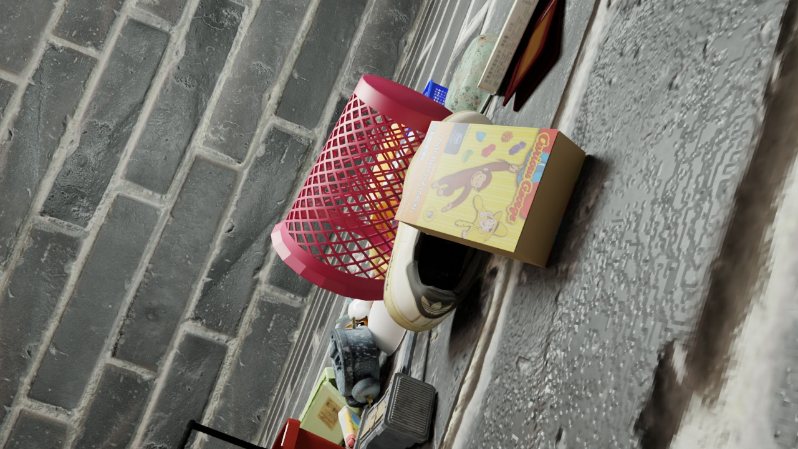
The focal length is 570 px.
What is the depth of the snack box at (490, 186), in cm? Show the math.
Edges: (413, 158), (568, 203)
Real size parallel to the image plane ~ 12.5 cm
Size in pixels = sqrt((568 - 413)**2 + (203 - 158)**2) = 161 px
Distance = focal length * real size / size in pixels = 570 * 12.5 / 161 = 44.3 cm
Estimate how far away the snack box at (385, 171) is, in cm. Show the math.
Edges: (398, 124), (373, 205)
Real size parallel to the image plane ~ 16.6 cm
Size in pixels = sqrt((398 - 373)**2 + (205 - 124)**2) = 85 px
Distance = focal length * real size / size in pixels = 570 * 16.6 / 85 = 111.3 cm
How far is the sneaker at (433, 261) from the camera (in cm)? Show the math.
Edges: (473, 110), (417, 331)
Real size parallel to the image plane ~ 21.9 cm
Size in pixels = sqrt((473 - 417)**2 + (331 - 110)**2) = 228 px
Distance = focal length * real size / size in pixels = 570 * 21.9 / 228 = 54.8 cm
